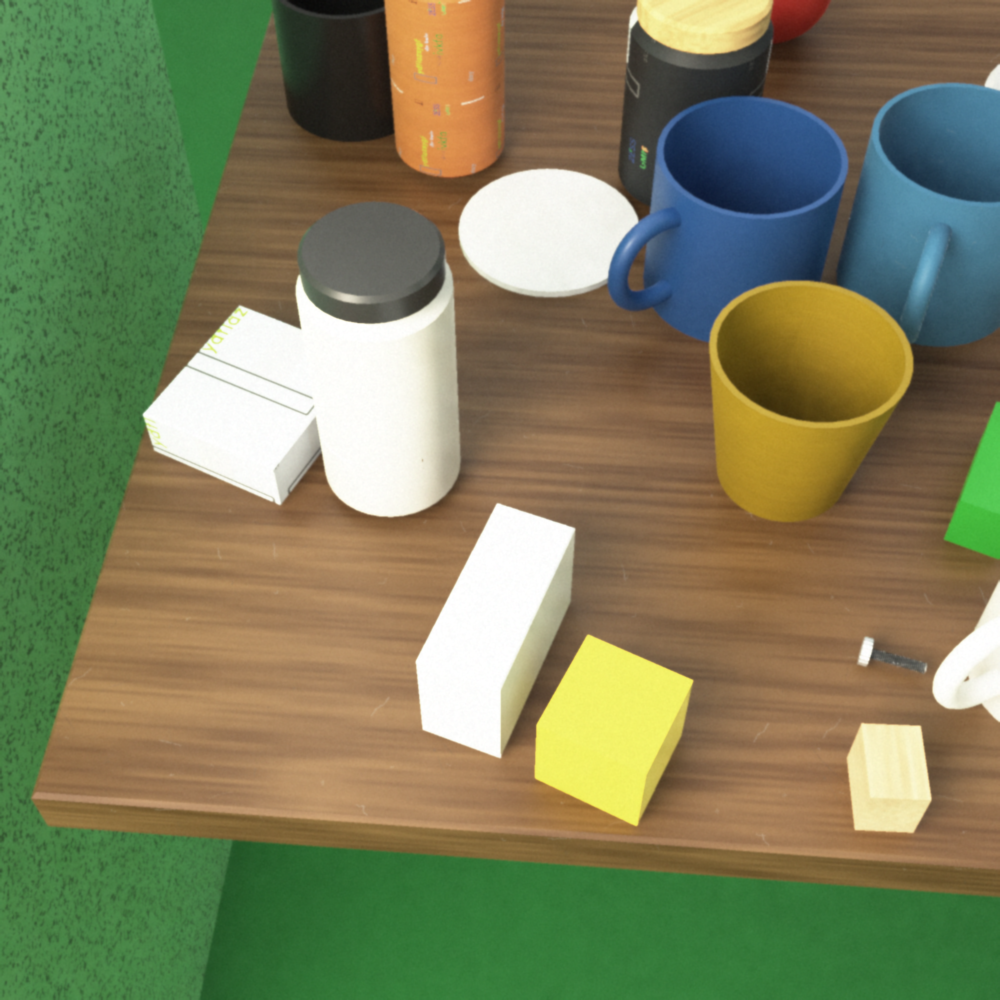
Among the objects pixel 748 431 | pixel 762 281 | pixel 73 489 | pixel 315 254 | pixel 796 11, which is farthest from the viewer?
pixel 73 489

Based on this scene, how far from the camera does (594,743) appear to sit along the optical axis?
51.5cm

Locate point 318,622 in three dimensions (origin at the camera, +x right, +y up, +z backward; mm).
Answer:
(-78, -53, -599)

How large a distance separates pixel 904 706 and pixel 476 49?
385mm

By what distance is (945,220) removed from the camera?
635 mm

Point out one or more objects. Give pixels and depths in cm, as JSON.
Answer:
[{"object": "cube", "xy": [611, 729], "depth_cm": 51.8}, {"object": "box", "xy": [243, 408], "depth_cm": 63.7}]

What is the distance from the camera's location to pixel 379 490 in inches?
24.07

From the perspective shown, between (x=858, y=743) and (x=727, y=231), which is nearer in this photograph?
(x=858, y=743)

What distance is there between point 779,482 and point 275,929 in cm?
88.0

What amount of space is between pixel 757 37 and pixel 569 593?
29.3 cm

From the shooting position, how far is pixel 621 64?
0.839 m

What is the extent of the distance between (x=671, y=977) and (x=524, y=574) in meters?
0.850

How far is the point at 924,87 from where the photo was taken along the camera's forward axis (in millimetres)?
678

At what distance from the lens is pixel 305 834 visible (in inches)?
22.00

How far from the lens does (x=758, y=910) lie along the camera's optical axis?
1316 mm

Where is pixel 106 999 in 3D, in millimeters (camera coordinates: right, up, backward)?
(-281, -357, -996)

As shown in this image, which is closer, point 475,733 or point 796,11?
point 475,733

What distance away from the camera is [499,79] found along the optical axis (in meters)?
0.738
